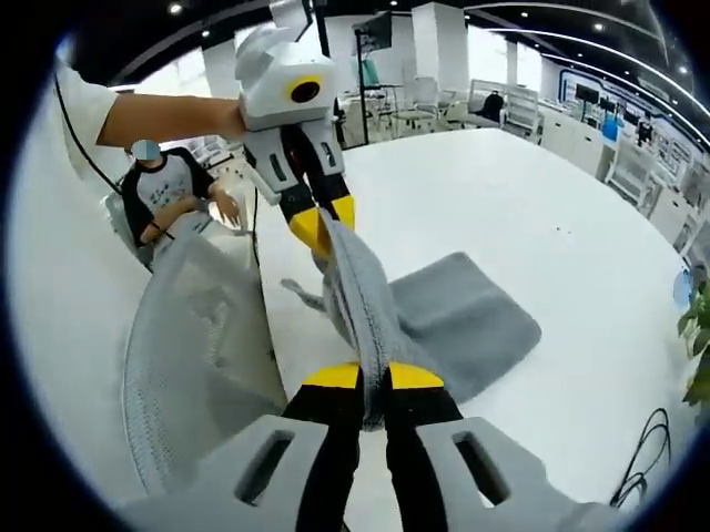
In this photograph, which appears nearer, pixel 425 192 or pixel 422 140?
pixel 425 192

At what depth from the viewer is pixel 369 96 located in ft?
6.812

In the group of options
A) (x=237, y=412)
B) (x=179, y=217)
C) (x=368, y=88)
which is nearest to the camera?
(x=237, y=412)

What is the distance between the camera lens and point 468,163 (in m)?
0.647

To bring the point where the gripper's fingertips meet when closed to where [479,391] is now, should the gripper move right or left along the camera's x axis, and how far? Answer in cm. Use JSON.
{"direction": "right", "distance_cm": 12.2}

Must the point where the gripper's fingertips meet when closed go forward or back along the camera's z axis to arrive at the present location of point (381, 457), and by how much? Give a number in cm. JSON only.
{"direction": "forward", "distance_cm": 5.9}

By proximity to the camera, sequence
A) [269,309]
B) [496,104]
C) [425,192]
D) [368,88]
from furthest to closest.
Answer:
[496,104], [368,88], [425,192], [269,309]

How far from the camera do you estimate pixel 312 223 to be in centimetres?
18.1

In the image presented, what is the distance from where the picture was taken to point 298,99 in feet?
0.472

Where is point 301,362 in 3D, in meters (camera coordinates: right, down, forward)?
(-0.087, 0.137, 0.279)

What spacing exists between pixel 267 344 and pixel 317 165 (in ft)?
0.859

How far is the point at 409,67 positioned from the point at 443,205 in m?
5.033

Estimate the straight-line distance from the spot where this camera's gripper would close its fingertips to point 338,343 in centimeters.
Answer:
18.5

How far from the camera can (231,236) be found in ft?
2.435

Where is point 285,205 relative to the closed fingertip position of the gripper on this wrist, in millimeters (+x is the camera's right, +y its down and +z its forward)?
(-76, -98, 47)

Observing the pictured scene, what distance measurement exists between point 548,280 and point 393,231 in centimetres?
30.6

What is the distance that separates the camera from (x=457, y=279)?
13.55 inches

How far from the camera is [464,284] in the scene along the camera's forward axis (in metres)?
0.336

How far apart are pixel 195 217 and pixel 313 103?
3.018 ft

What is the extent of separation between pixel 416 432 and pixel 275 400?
0.269 metres

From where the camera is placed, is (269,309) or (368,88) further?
(368,88)

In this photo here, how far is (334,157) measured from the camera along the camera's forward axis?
20.2 cm

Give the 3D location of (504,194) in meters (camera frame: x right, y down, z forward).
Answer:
(0.345, -0.163, 0.505)

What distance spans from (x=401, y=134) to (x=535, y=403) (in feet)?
11.777

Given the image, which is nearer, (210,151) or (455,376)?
(455,376)

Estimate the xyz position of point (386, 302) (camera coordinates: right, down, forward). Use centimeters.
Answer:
(1.2, 2.6, 13.8)

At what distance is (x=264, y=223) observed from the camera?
0.527 metres
